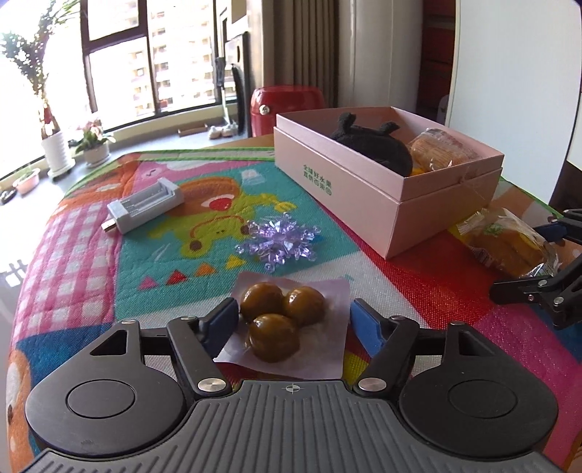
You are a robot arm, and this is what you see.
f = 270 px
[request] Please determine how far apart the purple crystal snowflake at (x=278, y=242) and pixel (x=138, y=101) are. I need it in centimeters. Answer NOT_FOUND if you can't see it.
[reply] 285.1cm
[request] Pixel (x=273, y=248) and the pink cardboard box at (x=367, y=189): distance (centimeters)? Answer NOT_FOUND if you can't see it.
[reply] 8.2cm
